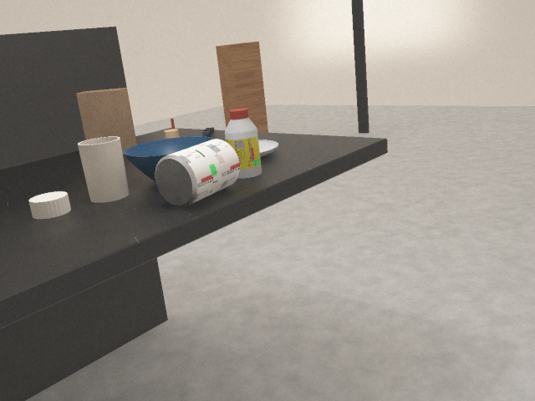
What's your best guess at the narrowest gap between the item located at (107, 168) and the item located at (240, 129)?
16.1 cm
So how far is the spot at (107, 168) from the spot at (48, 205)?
9.7 cm
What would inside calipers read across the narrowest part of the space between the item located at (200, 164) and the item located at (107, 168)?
8.6 cm
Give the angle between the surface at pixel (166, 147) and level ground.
57 deg
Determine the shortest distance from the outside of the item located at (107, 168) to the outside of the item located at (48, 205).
3.4 cm
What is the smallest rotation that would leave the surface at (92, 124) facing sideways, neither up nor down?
0 deg
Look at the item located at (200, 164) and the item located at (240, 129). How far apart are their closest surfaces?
4.1 cm
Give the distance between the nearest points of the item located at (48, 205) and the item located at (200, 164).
13.6 cm
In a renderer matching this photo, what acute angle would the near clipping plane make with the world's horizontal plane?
73 deg
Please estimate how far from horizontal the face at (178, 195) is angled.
90 deg
